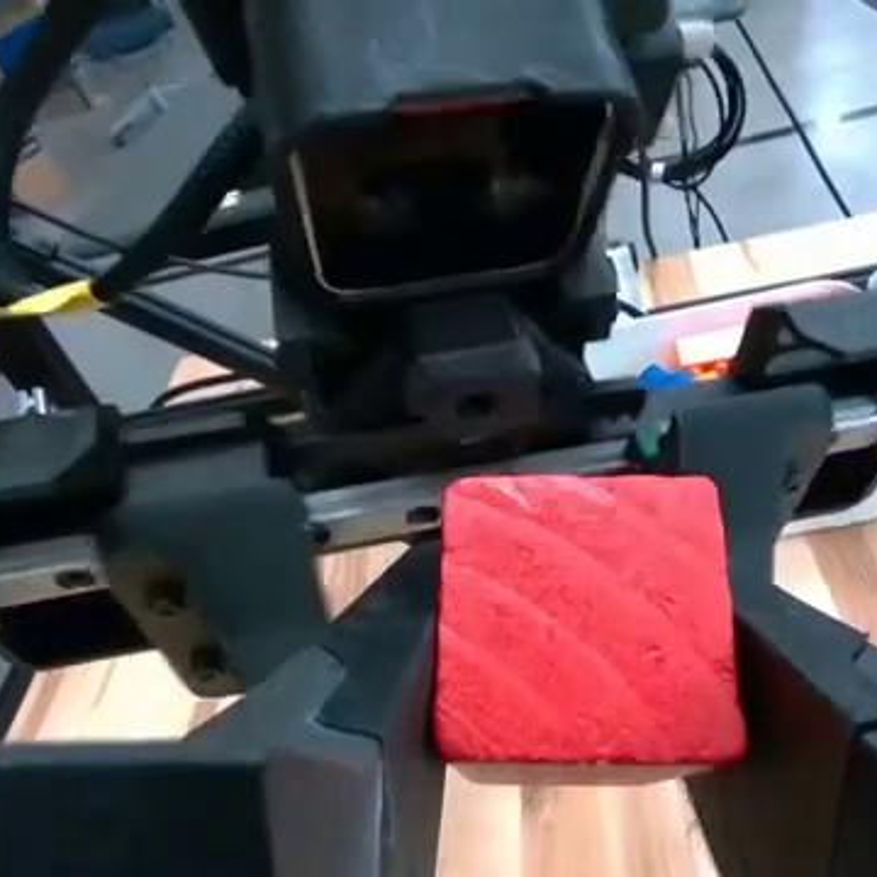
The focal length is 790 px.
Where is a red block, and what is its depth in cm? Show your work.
Location: (585, 619)
Edge pixels: (589, 478), (589, 763)
Apparent size = 763 - 478 = 285 px
Real size: about 2.9 cm
Distance from the camera = focal length * real size / apparent size = 790 * 2.9 / 285 = 8.0 cm
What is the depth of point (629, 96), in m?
0.104
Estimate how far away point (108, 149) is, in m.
3.590
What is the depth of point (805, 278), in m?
0.650
